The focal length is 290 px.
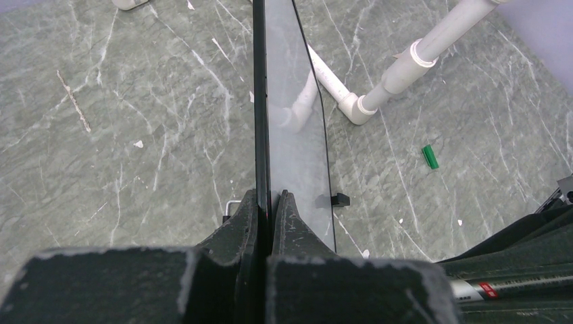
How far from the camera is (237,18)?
49.3cm

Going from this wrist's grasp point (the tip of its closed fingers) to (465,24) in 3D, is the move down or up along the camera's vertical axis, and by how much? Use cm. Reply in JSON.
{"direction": "up", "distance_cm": 14.5}

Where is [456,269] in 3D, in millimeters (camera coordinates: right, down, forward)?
(72, 44, 121)

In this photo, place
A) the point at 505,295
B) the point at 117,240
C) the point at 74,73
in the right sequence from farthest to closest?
the point at 74,73, the point at 117,240, the point at 505,295

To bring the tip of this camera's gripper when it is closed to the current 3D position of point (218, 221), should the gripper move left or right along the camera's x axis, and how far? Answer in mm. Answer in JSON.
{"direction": "left", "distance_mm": 84}

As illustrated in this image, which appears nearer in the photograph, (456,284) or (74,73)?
(456,284)

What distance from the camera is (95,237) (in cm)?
35.8

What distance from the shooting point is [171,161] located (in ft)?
1.32

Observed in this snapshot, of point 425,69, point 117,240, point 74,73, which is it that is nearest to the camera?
point 425,69

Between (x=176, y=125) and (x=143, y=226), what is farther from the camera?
(x=176, y=125)

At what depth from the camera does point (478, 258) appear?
0.376 ft

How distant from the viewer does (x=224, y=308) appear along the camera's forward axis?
2.22 inches

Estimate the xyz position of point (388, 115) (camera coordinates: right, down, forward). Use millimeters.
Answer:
(176, -84, 500)

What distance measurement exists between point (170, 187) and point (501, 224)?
20.83 inches

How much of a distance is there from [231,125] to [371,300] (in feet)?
1.38

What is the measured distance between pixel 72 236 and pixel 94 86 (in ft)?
0.68

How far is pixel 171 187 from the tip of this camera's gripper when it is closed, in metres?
0.28

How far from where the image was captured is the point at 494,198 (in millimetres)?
496

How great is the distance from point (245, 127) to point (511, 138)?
49.8 centimetres

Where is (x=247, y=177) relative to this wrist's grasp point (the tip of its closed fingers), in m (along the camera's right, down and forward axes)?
(-0.048, 0.003, 0.269)

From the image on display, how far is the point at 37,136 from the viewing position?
0.38m

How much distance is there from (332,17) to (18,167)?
20.98 inches

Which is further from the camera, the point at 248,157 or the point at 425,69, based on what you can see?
the point at 248,157

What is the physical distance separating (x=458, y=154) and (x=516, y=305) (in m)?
0.46

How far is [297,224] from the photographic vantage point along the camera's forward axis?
0.319 ft

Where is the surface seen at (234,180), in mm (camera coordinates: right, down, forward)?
(-72, 24, 413)

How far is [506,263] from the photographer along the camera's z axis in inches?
4.27
